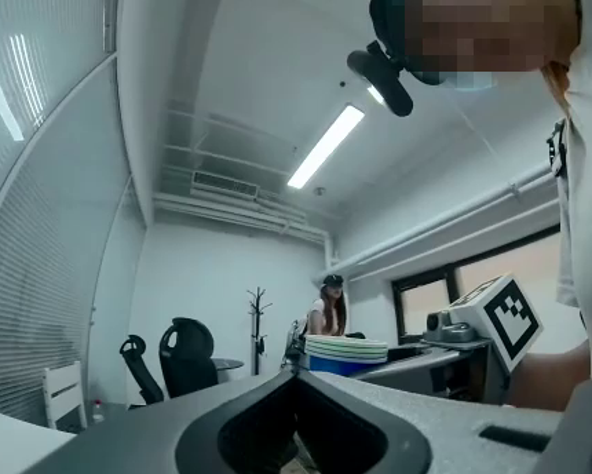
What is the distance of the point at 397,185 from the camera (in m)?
2.905

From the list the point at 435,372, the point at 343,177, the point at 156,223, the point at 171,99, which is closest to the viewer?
the point at 435,372

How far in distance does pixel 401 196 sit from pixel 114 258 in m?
3.419

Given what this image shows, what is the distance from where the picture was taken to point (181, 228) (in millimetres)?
2882

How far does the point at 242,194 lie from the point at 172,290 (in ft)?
5.172

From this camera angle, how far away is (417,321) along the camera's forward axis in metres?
2.458

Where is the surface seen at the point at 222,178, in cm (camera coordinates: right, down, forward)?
(-94.1, -77.0, 260.8)

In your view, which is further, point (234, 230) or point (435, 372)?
point (234, 230)

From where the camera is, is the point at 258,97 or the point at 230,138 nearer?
the point at 258,97

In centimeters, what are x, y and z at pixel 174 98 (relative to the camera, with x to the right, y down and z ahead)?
(-136.9, -163.1, 202.1)

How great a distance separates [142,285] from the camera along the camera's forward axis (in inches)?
87.20

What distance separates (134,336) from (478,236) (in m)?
3.198

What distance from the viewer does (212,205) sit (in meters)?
2.790

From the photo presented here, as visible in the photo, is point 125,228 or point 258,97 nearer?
point 125,228

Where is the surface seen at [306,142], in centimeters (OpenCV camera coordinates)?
(13.3, -124.4, 267.3)

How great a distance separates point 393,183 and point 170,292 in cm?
349.0

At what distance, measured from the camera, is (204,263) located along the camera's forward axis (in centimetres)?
283.0

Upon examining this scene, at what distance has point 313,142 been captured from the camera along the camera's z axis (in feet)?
8.732

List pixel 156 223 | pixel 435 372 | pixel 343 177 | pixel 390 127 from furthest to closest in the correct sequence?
pixel 343 177 > pixel 156 223 > pixel 390 127 > pixel 435 372

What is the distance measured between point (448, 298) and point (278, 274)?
247.5 cm

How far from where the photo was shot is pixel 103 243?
123.5cm

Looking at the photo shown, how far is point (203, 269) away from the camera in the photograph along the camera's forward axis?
9.141 ft

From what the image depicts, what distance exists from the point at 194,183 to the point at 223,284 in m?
1.423
